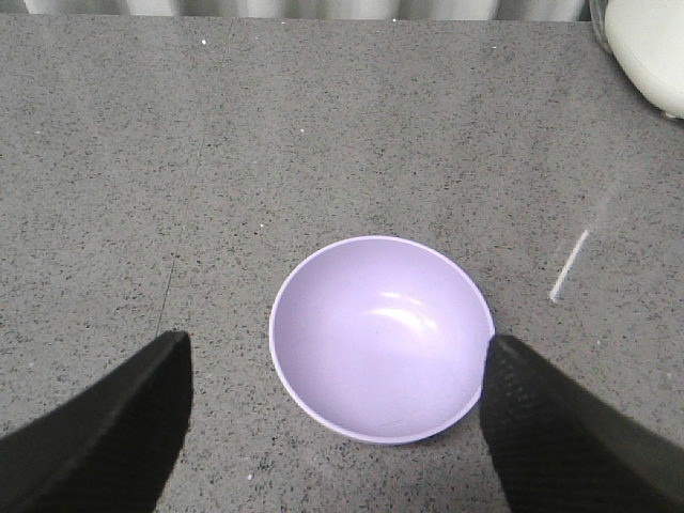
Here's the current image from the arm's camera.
left shift needed to align gripper with the bowl? Answer: No
Please estimate how far the bowl lies ahead of the gripper tips along its pointing axis. Roughly is fine. Tell me briefly. Answer: 0.22 meters in the pointing direction.
